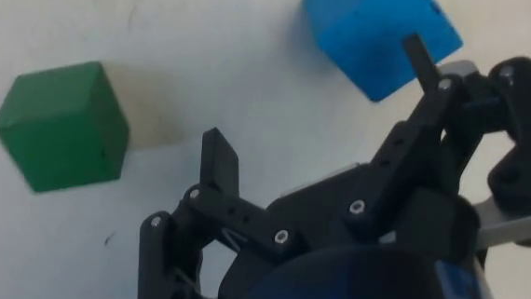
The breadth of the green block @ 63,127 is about 0.069 m.
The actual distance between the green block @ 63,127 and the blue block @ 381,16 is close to 0.160 m.
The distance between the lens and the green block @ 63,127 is 0.284 m.
